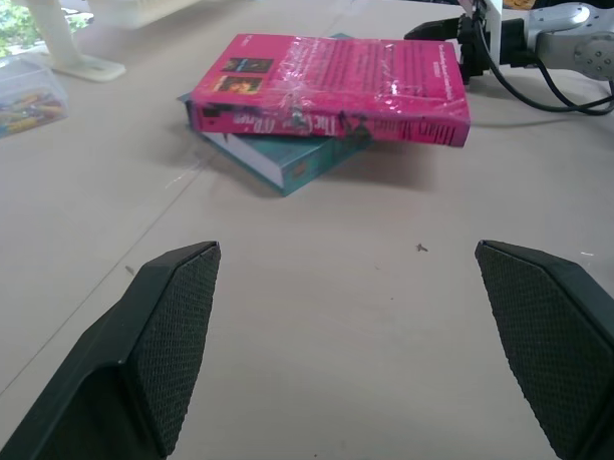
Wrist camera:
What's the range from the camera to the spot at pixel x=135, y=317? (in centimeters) 6.5cm
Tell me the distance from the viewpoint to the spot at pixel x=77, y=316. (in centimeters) 23.7cm
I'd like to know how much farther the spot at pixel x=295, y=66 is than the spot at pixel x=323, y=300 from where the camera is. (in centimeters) 11.2cm
